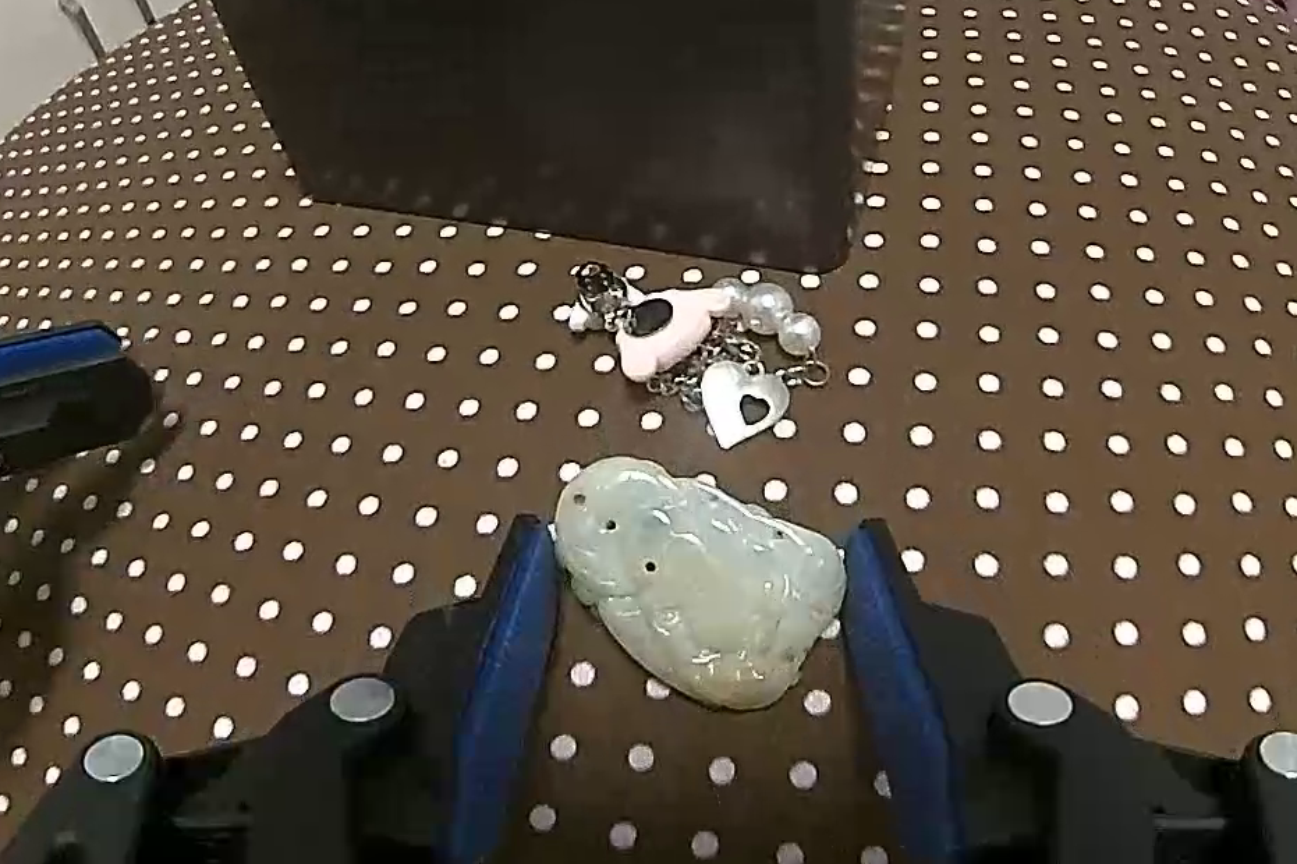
**How much length does the pale green carved pendant have? Roughly is fine.**
Looks like 42 millimeters.

**The pale green carved pendant: how wide? Roughly is fine.**
I'd put it at 28 millimeters.

**Looking at this photo, is the pale green carved pendant or the open dark metal box farther from where the picture was taken?**
Probably the open dark metal box.

**How far is the open dark metal box at pixel [585, 89] away from the pale green carved pendant at pixel [698, 591]? Roughly is fine.**
Approximately 90 millimeters.

